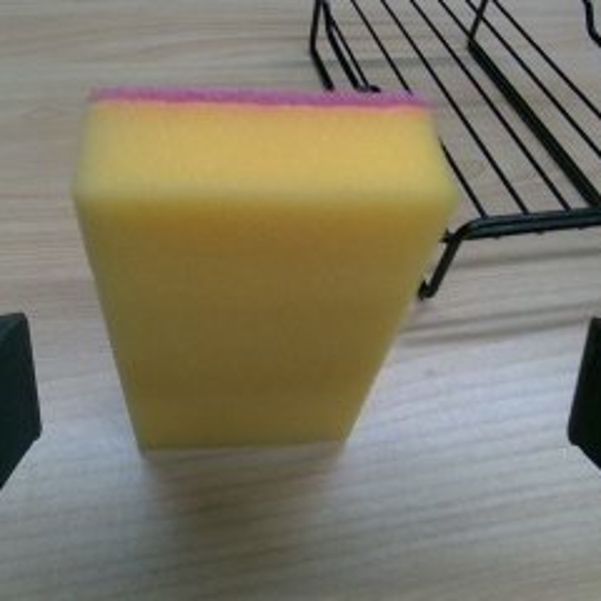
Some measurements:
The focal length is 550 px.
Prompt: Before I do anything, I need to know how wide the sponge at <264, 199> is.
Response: 6.7 centimeters

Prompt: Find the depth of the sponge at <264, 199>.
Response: 9.6 centimeters

